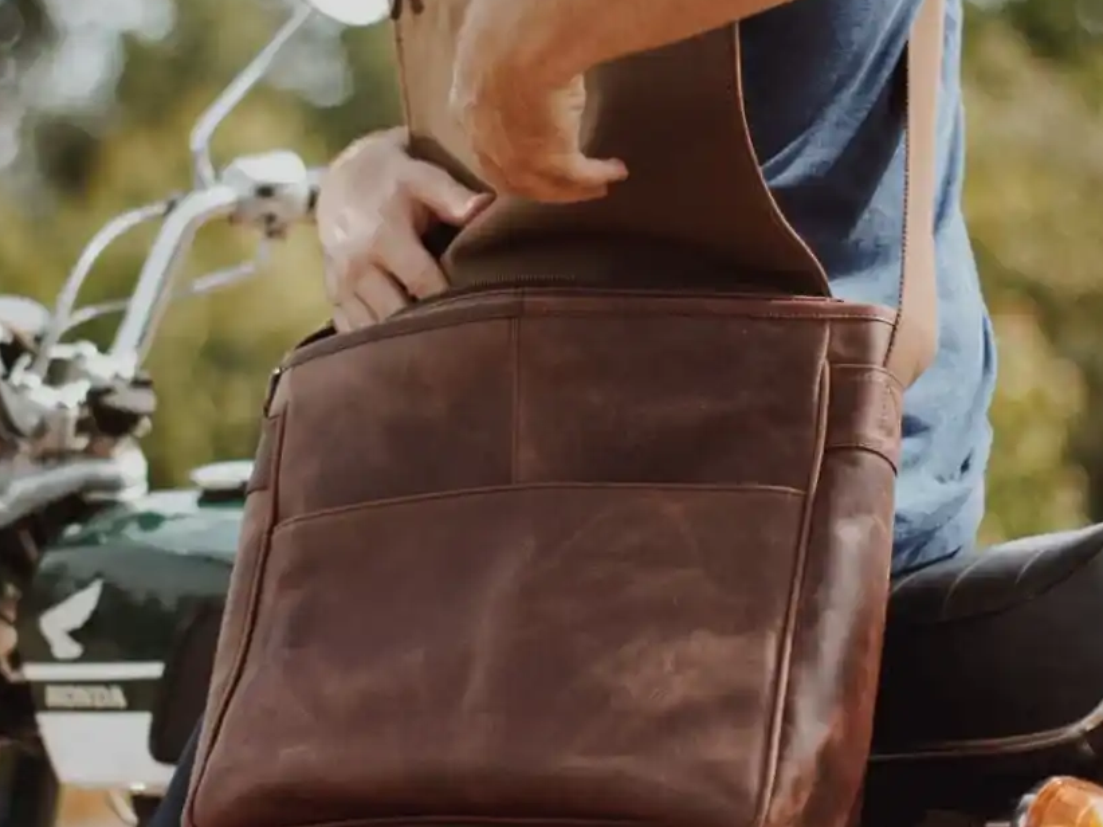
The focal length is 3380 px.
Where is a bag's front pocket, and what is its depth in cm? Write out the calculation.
Position in the image: (518, 662)
Endpoints: (230, 704), (786, 622)
Span in the image = √((786 - 230)² + (704 - 622)²) = 562 px
Physical span ≈ 31.3 cm
Distance = focal length · physical span / span in the image = 3380 · 31.3 / 562 = 188.2 cm
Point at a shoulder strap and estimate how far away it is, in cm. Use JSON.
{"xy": [919, 179], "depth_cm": 196.7}
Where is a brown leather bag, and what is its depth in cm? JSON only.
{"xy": [572, 497], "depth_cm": 190.4}
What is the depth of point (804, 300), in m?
1.900
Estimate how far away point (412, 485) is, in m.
1.966
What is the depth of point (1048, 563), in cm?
194.7
